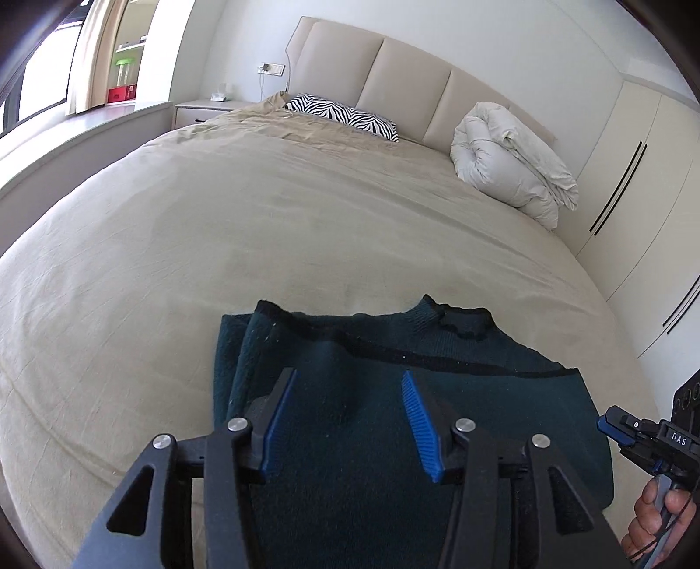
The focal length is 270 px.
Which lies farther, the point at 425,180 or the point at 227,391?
the point at 425,180

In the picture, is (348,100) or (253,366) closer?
(253,366)

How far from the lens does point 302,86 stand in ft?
4.16

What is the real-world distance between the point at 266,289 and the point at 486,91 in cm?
192.0

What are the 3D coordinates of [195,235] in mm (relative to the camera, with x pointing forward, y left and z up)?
(263, 177, 76)

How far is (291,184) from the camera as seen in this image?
16.93 inches

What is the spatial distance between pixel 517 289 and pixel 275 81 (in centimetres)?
188.5

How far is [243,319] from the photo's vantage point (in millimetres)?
201

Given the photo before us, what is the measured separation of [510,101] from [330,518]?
7.062ft

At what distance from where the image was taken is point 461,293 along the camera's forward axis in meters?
0.36

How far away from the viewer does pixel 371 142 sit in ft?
3.41

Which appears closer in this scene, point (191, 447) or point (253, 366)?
point (191, 447)

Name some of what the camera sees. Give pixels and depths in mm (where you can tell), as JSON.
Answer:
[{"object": "padded headboard", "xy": [394, 70]}, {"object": "beige bed", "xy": [263, 241], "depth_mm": 293}, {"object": "dark teal knitted sweater", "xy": [481, 394], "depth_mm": 236}, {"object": "window ledge", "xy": [88, 127]}, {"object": "rolled white duvet", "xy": [512, 166], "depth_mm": 949}, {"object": "zebra pillow", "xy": [346, 116], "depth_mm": 1170}]

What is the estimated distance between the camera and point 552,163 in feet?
2.92

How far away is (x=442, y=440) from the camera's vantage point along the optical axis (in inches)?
2.69

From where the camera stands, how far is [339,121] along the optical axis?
1.16 m

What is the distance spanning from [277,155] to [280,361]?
52.2 centimetres

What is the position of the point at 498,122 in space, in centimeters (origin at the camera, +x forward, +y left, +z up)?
(91.5, -70.2, 85.1)
